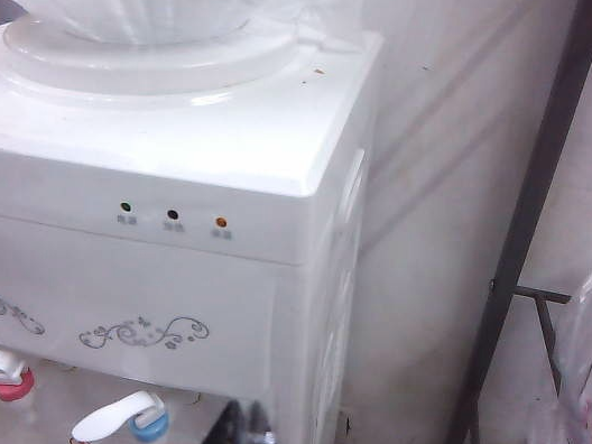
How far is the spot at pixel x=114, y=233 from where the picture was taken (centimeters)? 25.3 cm
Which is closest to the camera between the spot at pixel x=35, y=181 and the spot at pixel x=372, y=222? the spot at pixel x=35, y=181
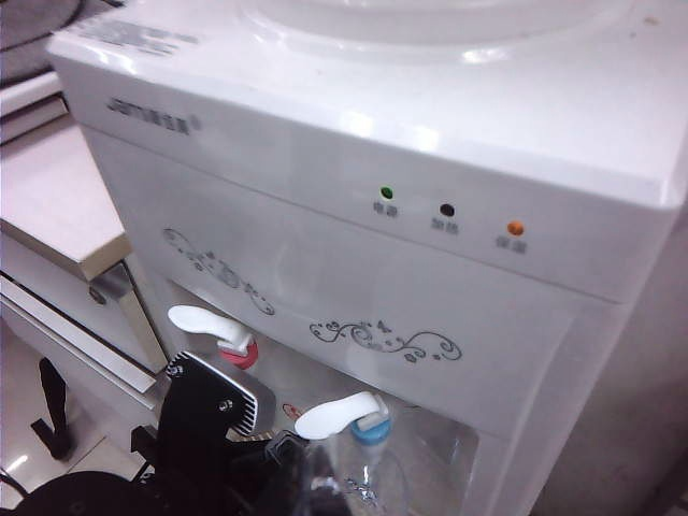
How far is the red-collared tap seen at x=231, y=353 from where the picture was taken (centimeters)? 32.9 cm
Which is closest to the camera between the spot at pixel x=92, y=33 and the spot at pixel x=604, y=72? the spot at pixel x=604, y=72
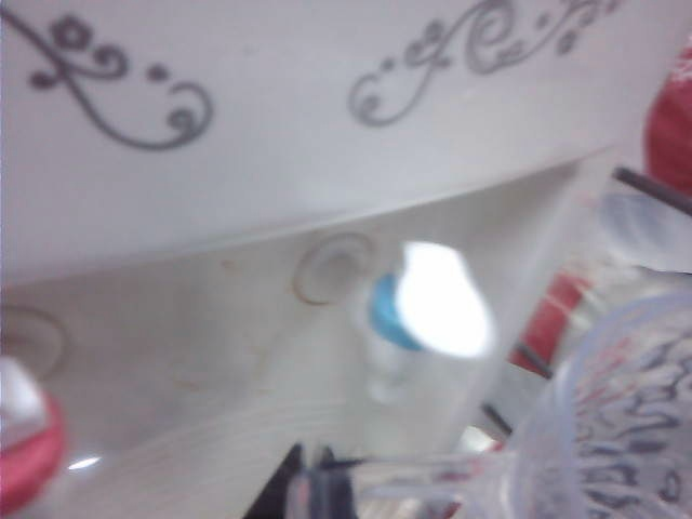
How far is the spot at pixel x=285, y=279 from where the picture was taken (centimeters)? 17.2 cm
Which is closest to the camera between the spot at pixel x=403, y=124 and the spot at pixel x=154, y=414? the spot at pixel x=403, y=124
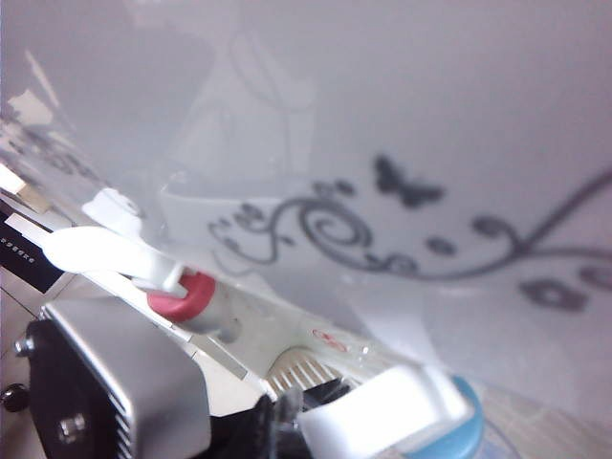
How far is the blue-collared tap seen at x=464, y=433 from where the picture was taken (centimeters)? 10.4 cm
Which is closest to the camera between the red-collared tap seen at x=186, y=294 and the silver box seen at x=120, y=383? the silver box
